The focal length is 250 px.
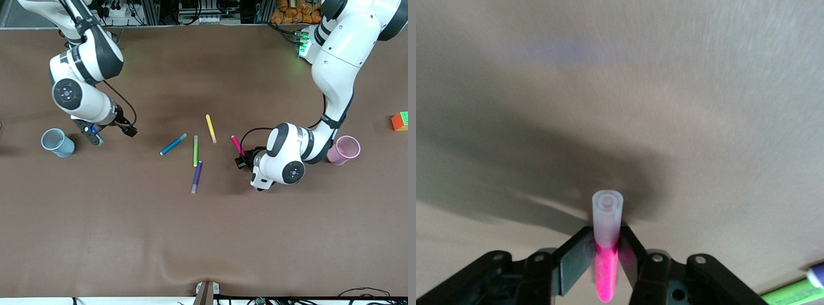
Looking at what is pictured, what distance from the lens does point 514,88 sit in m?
0.089

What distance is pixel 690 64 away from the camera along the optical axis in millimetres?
84

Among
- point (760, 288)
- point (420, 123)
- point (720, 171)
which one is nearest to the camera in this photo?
point (420, 123)

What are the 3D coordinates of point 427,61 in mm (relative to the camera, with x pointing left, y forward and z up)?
(65, 82, 31)

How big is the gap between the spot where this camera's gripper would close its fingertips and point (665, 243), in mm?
40

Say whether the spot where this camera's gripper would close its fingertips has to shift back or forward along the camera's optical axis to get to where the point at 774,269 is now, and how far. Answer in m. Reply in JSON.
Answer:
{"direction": "forward", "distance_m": 0.032}

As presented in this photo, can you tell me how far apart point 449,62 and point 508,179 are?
5.9cm

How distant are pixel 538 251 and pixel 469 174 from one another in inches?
1.99

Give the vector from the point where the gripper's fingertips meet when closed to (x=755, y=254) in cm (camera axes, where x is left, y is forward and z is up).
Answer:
(-10.8, 1.4, -1.0)

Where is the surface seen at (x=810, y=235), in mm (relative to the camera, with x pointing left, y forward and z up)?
(-124, 161, -53)

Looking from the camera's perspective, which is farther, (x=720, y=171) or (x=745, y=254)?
(x=745, y=254)

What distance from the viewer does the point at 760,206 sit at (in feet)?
0.455

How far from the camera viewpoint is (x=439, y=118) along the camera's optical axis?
9.7 centimetres

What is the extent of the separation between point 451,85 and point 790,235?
0.203 meters

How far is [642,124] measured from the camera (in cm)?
10.0

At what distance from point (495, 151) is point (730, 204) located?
0.406 ft

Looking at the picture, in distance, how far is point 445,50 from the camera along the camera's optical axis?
80 millimetres

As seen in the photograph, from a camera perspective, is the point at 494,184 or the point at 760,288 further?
the point at 760,288

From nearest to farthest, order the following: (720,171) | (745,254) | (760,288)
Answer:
(720,171) → (745,254) → (760,288)

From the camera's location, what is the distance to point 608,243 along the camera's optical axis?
140mm

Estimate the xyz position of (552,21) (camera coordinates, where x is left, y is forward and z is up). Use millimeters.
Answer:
(21, 74, 41)

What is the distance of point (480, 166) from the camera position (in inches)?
4.53

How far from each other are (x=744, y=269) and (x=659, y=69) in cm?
18.5

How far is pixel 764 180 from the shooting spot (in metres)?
0.124

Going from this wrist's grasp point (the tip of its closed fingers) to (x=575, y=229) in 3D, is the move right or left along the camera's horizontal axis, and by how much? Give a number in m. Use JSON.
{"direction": "left", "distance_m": 0.019}

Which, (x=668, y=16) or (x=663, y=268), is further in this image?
(x=663, y=268)

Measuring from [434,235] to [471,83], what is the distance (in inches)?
4.80
